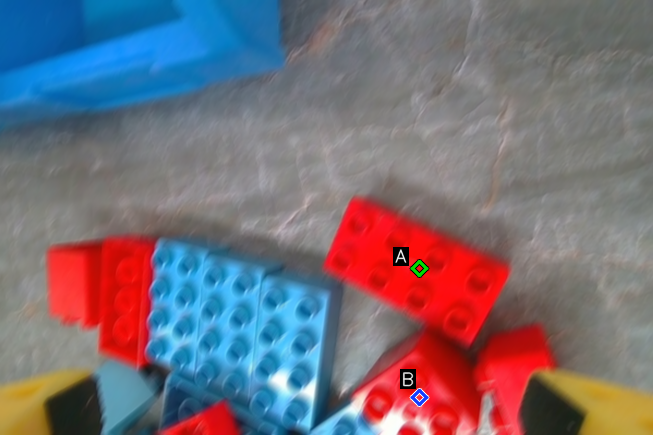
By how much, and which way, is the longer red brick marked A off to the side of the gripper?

4.1 centimeters right

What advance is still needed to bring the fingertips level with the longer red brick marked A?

About 6.8 centimeters

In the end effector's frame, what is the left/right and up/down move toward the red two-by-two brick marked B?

3.7 centimeters right, 4.3 centimeters down

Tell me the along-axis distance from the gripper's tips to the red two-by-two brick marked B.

About 3.6 centimeters

